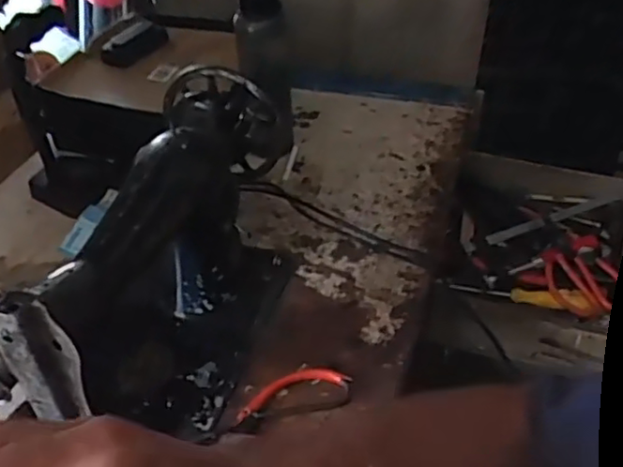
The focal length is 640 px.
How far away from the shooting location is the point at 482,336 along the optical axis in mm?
777

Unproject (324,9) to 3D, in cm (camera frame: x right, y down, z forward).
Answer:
(2.2, -38.0, 108.8)

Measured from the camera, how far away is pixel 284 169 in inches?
34.11

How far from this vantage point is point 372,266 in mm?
718

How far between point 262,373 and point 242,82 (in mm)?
286

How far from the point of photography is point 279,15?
0.776 m

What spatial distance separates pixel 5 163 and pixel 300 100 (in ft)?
1.567

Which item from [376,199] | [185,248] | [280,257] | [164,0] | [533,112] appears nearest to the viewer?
[185,248]

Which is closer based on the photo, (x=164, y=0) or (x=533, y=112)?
(x=164, y=0)

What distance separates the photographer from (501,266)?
0.834m

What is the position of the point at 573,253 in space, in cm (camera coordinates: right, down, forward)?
(33.9, 2.6, 82.8)

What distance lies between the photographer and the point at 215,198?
0.609m

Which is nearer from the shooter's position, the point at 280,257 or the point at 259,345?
the point at 259,345

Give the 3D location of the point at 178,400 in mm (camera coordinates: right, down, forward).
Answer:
(-122, 154, 590)

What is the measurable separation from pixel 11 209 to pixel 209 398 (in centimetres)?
41.1

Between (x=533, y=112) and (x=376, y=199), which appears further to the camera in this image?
(x=533, y=112)

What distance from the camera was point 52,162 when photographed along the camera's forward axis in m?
0.853

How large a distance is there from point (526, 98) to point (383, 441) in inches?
58.64

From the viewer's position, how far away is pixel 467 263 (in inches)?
33.99

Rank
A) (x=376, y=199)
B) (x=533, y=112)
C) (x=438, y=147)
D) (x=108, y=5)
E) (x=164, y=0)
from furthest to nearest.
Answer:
(x=108, y=5), (x=533, y=112), (x=164, y=0), (x=438, y=147), (x=376, y=199)

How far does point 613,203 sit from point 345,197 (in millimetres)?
403

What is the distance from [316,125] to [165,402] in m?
0.510

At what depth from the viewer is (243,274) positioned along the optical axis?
0.695m
